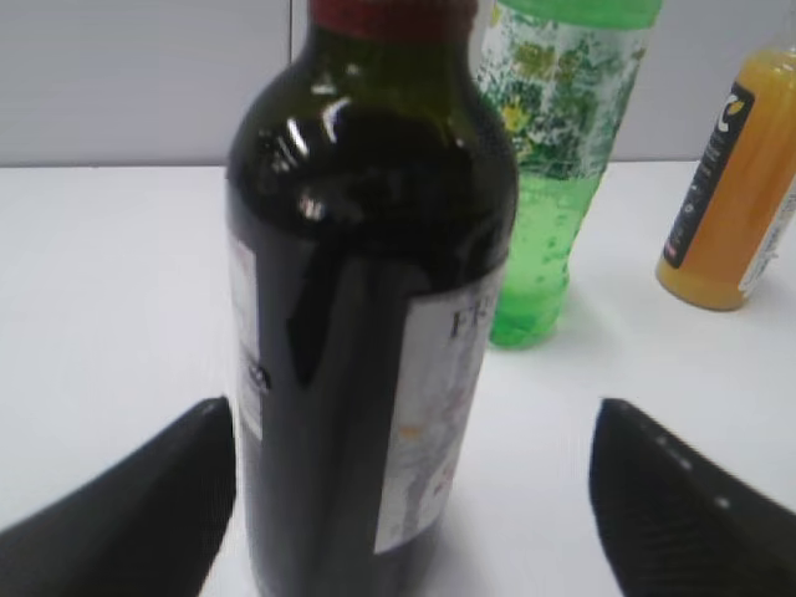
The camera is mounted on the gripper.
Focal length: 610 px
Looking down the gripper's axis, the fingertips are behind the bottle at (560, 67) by 13.0 centimetres.
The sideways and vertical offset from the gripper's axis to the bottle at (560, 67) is 5.3 centimetres right and 6.7 centimetres up.
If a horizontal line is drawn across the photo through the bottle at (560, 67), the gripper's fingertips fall below it.
